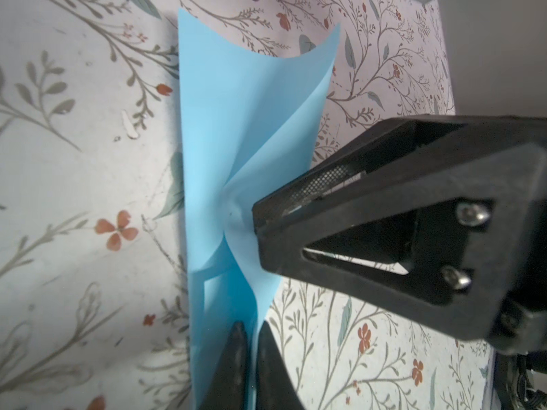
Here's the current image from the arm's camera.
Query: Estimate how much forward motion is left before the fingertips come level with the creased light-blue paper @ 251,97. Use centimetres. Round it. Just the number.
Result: 7
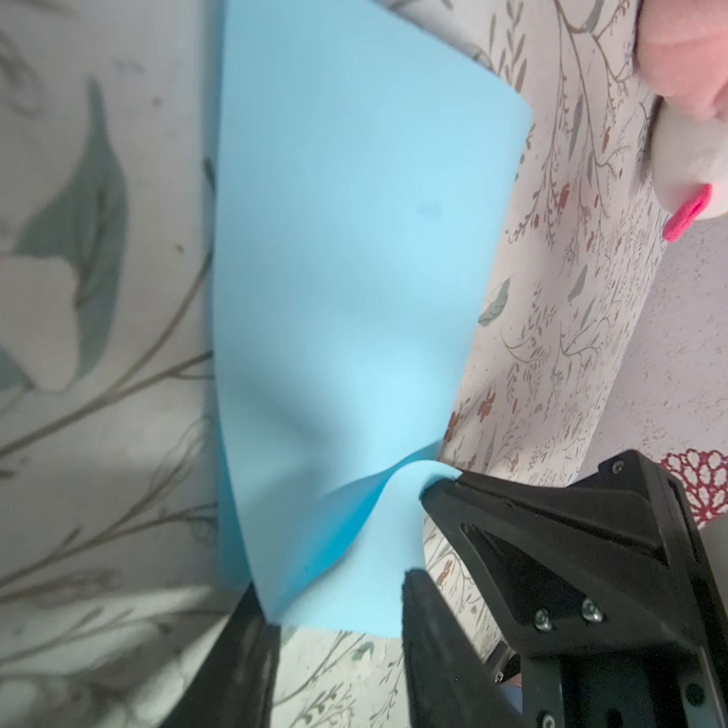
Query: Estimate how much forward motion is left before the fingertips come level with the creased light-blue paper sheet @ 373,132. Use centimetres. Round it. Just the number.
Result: 3
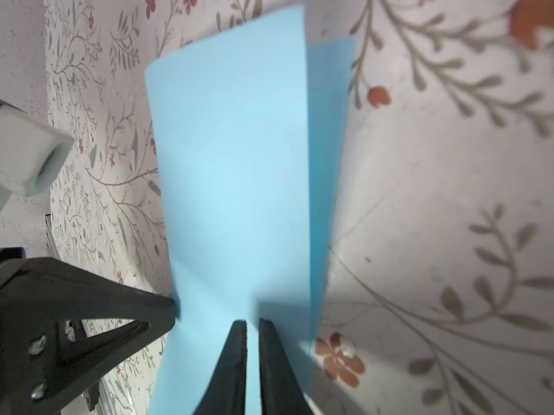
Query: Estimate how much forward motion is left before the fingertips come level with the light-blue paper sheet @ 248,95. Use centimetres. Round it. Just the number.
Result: 3
